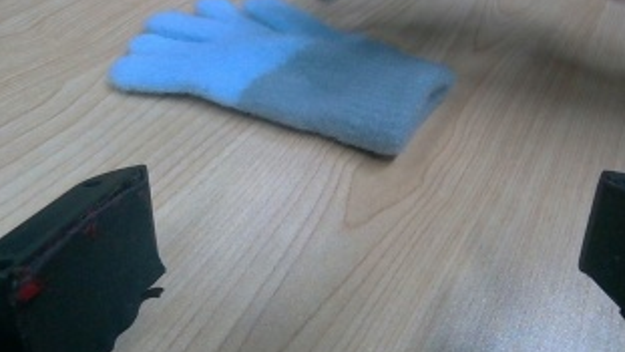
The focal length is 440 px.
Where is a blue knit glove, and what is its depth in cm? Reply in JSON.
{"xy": [252, 57], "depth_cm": 17.9}
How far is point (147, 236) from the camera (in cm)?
8.1
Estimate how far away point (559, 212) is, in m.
0.155
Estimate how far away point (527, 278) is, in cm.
13.6
